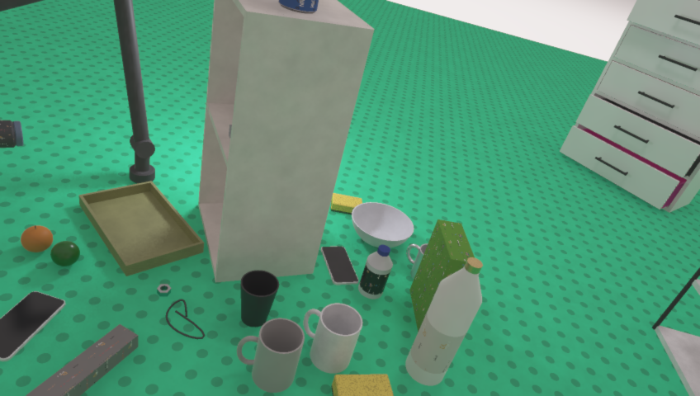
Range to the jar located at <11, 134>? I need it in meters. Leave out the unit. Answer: 1.1
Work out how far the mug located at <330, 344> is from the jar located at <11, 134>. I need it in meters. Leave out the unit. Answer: 0.9
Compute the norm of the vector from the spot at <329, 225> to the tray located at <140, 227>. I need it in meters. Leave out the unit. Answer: 0.5
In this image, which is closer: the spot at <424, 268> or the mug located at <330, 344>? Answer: mug located at <330, 344>
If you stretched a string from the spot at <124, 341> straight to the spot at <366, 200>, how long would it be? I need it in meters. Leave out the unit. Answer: 0.9
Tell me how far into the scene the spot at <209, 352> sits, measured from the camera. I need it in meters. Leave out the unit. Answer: 1.0
